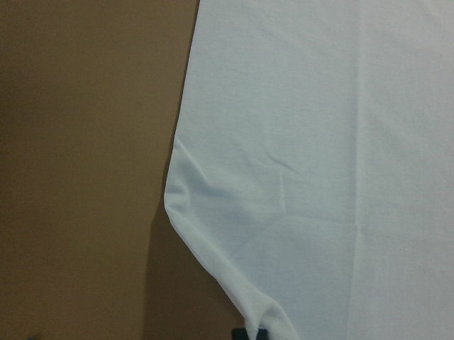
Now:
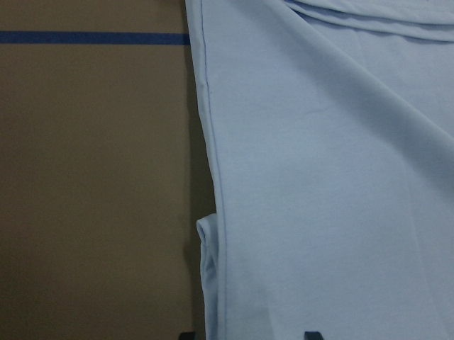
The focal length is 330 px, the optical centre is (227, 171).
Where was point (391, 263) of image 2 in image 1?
[326, 70]
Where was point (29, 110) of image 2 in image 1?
out of view
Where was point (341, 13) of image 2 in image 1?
out of view
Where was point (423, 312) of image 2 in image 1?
[338, 108]
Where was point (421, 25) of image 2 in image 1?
out of view
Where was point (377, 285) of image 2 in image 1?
[309, 78]
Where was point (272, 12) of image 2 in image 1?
out of view
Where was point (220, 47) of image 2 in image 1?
out of view
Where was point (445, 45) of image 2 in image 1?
out of view
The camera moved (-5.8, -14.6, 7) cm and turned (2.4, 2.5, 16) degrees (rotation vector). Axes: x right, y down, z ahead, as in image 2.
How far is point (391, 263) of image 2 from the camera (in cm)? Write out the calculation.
Match in image 1: (326, 70)
Lens distortion: small
Without the rotation = (326, 70) rotated by (-2.4, -2.5, -16) degrees = (281, 65)
Shift in y = 65 - 263 = -198 px
Pixels from centre = 65 - 171 = -106 px
Depth = (focal length * move down - pixels from centre * move ahead) / shift = (330 * (-14.6) - (-106) * 7) / (-198) = (-4818 - (-742)) / (-198) = -4076 / (-198) = 20.6 cm
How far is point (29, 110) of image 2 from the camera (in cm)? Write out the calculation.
Match in image 1: out of view, so can't triangulate
Depth by eye ≈ 19.7 cm
